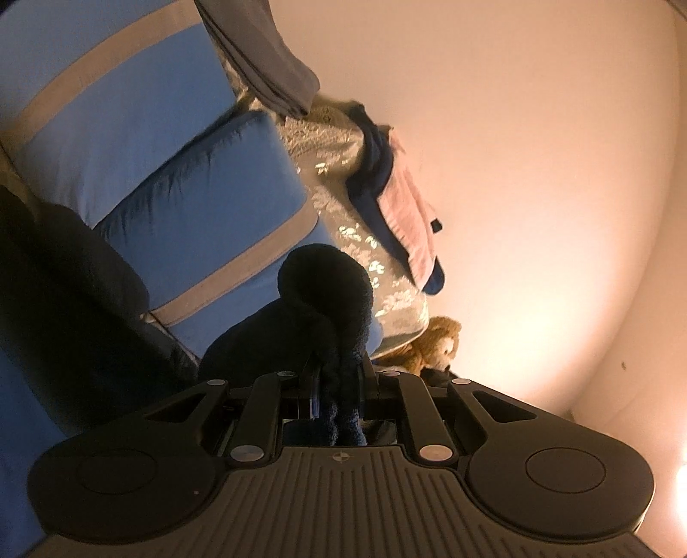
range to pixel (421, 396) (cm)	8
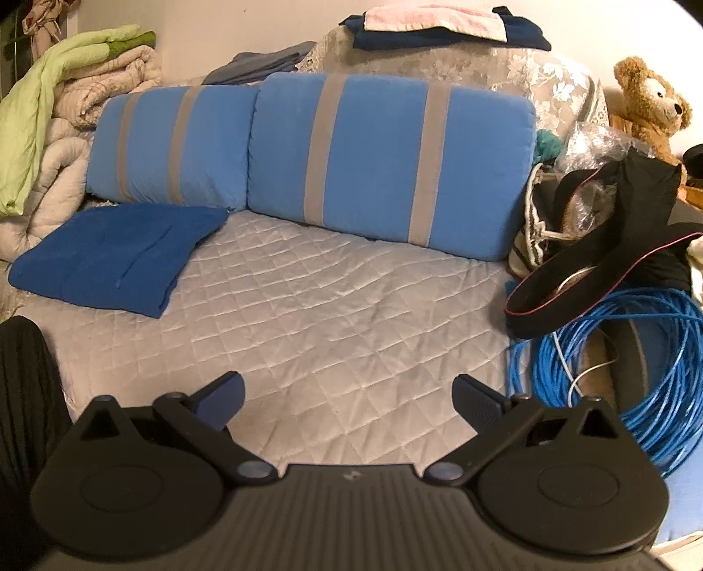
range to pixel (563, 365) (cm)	39
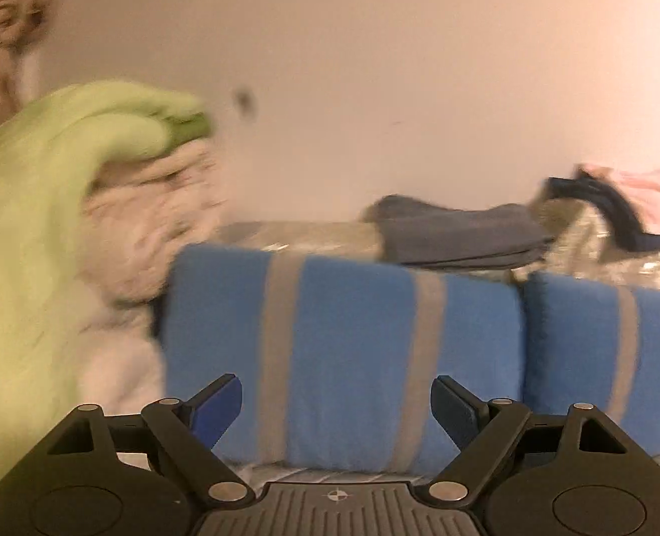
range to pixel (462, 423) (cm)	10
